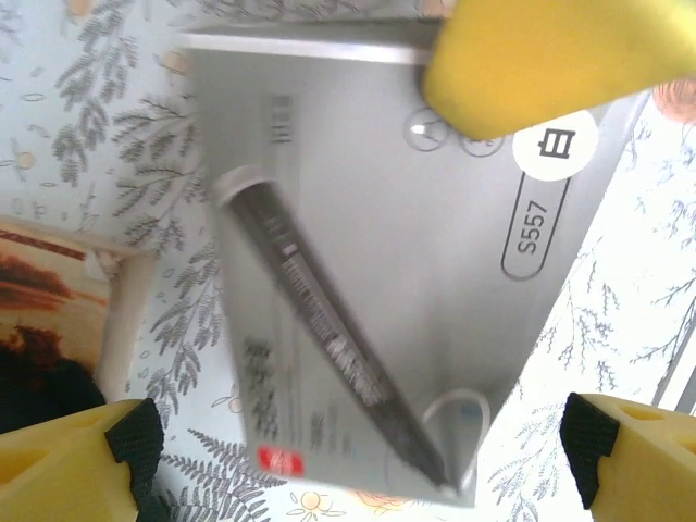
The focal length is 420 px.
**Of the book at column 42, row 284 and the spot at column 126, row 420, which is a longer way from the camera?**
The book at column 42, row 284 is farther.

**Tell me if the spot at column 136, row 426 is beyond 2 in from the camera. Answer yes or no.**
yes

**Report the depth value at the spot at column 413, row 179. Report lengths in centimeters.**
Roughly 8.3 cm.

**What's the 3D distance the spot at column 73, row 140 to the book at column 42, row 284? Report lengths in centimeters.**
Around 8.1 cm.

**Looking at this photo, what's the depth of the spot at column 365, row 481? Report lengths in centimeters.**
It's roughly 13.5 cm from the lens.

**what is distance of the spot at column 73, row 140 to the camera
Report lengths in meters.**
Estimated at 0.231 m.

